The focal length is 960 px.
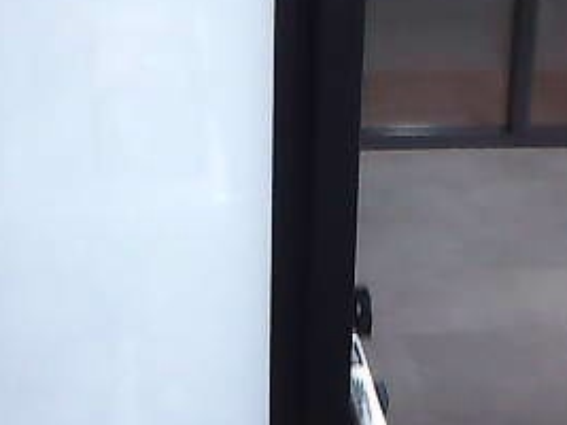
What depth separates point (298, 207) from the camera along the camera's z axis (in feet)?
1.416

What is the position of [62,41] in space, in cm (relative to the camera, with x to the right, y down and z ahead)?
(-9.3, -7.2, 40.1)

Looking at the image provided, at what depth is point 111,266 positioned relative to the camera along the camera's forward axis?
44.3 centimetres

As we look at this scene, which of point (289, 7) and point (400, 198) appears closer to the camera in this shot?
point (289, 7)

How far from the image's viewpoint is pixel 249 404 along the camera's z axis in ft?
1.571

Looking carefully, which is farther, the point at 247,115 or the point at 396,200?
the point at 396,200

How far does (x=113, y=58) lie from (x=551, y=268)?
2.296m

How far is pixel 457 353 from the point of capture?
217.1cm

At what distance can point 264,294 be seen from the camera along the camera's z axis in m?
0.456

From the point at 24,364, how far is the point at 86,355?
2.9 centimetres

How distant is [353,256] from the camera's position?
43.4 centimetres

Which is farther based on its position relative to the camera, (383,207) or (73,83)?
(383,207)

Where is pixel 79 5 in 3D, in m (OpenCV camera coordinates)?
(-0.085, -0.086, 0.396)

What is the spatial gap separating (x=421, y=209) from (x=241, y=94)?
2.531 meters

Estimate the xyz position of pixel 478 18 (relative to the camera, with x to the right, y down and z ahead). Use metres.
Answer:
(0.649, -0.646, 3.185)

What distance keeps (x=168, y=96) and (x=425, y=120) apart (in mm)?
2977

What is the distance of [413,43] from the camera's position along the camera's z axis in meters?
3.215

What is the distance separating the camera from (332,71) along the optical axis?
0.400m

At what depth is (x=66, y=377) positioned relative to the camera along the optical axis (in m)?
0.463

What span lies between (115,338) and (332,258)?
11.0 centimetres

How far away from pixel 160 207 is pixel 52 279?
60 mm
